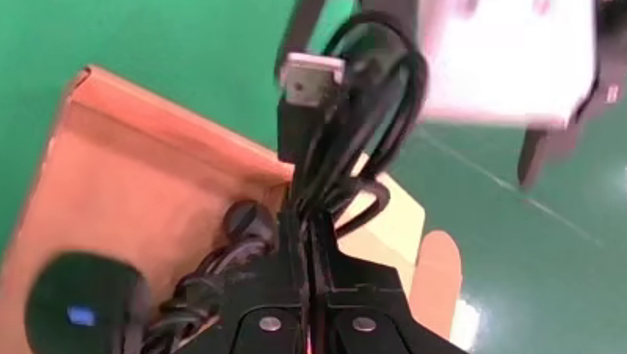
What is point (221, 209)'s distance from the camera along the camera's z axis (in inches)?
19.60

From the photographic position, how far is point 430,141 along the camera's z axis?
0.66m

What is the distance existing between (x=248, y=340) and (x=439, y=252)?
535mm

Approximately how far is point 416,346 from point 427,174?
1.775 feet

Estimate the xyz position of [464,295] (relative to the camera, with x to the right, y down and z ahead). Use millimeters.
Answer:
(142, 113, 650)

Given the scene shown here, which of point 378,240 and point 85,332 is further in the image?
point 378,240

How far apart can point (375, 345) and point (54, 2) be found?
41.7cm

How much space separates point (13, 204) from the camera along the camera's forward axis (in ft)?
1.36

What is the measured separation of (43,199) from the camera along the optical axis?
1.386 feet

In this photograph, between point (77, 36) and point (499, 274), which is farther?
point (499, 274)

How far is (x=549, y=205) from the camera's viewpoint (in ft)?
2.50

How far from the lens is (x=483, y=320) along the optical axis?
659 millimetres

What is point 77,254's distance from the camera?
424 mm

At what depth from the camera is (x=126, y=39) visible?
0.48 metres

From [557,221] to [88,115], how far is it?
0.53 metres

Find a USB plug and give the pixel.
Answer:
(309, 82)

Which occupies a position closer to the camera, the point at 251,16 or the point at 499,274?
the point at 251,16

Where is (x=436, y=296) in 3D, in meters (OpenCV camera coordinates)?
(0.109, 0.108, 0.617)
